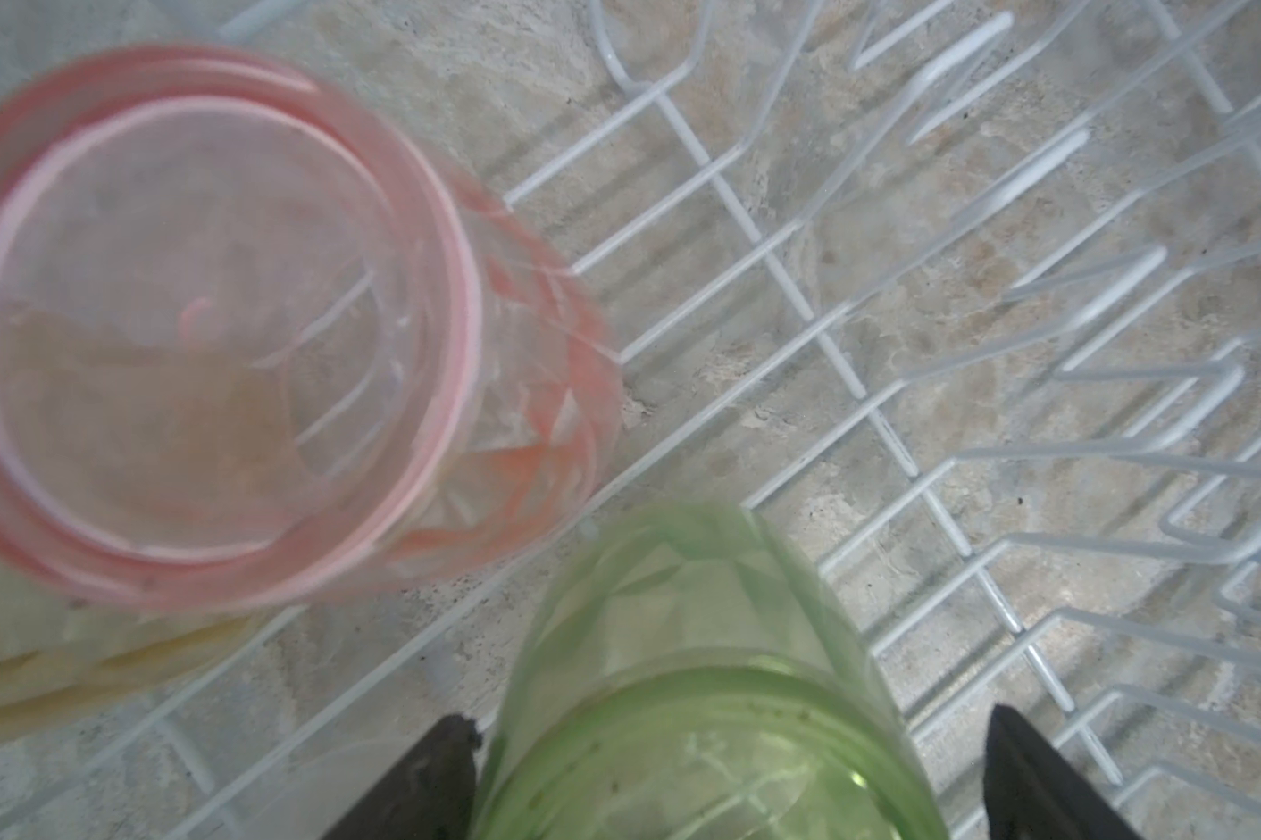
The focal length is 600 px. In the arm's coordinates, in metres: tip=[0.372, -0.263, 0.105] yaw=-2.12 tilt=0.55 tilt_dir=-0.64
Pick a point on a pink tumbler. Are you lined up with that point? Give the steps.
Pink tumbler: at (258, 372)
Spot straight below the gripper: (694, 606)
Offset right in the picture ≈ -0.057 m
Offset up in the picture ≈ 0.052 m
Picture right, in the arm's axes = (cos(yaw), sin(yaw)) = (cos(-2.12), sin(-2.12)) = (-0.522, -0.853)
Picture up, in the arm's axes = (-sin(yaw), cos(yaw)) = (0.853, -0.522)
Move = offset right · picture right + offset up · picture up = -0.057 · (-0.522, -0.853) + 0.052 · (0.853, -0.522) = (0.074, 0.021) m
New position = tip + move = (0.372, -0.263) + (0.074, 0.021) = (0.446, -0.242) m
Distance to move = √(0.074² + 0.021²) = 0.077 m
Lined up (within 0.02 m)? 0.077 ≥ 0.02, so no
